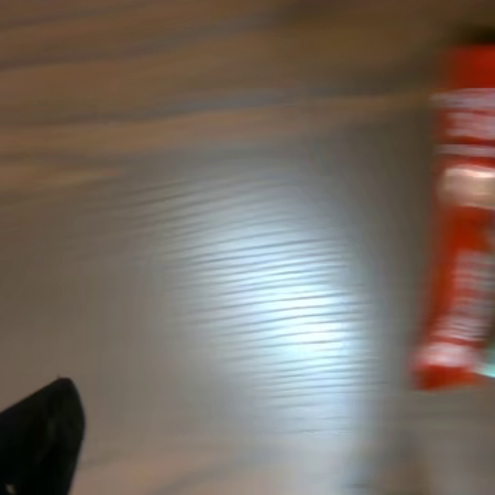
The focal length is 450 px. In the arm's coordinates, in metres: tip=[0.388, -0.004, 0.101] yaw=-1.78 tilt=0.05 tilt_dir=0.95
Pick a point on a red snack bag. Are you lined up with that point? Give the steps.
Red snack bag: pixel (491, 110)
Going straight down, the gripper lands at: (306, 222)
Offset right in the picture ~ 0.068 m
Offset up in the picture ~ 0.050 m
Picture right, in the arm's axes = (cos(yaw), sin(yaw)) = (cos(-1.78), sin(-1.78)) = (-0.208, -0.978)
Picture up, in the arm's axes = (-sin(yaw), cos(yaw)) = (0.978, -0.208)
Move = offset right * picture right + offset up * picture up = 0.068 * (-0.208, -0.978) + 0.050 * (0.978, -0.208) = (0.035, -0.077) m
Target = tip + move = (0.388, -0.004) + (0.035, -0.077) = (0.423, -0.081) m
Length of the move = sqrt(0.035**2 + (-0.077)**2) = 0.085 m
Lined up (within 0.02 m)? 0.085 >= 0.02, so no
